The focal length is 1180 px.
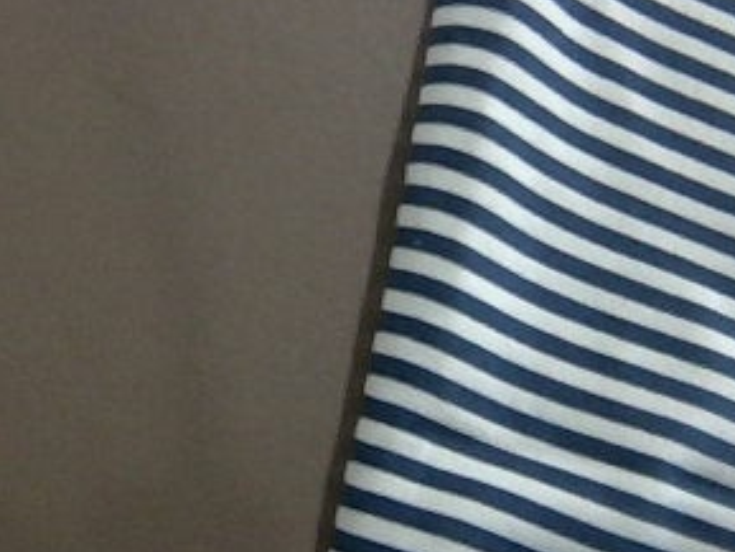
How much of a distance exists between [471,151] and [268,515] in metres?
0.061

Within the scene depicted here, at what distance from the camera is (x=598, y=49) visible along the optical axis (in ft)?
0.626

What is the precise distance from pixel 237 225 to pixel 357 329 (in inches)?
0.92

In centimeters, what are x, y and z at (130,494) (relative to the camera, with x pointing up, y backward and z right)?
(-3.0, -16.1, -3.2)

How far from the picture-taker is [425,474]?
17.4 centimetres

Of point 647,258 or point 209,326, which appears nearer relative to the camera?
point 209,326

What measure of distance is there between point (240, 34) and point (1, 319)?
0.054 metres

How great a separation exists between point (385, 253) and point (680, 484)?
5.7 centimetres

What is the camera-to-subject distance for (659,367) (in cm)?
18.9

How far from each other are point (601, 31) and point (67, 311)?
0.094 metres

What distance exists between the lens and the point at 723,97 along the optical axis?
0.648ft

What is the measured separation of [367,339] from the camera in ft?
0.575

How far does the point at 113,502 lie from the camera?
0.160 m

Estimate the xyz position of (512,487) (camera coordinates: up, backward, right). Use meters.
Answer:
(-0.031, -0.178, 0.021)

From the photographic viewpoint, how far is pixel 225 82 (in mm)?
171

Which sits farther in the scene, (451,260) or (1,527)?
(451,260)

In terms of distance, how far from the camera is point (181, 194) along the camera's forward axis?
167 millimetres

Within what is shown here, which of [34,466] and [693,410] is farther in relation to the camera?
[693,410]

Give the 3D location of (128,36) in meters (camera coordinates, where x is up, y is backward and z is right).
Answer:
(0.034, -0.167, -0.034)

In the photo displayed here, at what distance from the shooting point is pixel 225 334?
0.168 m
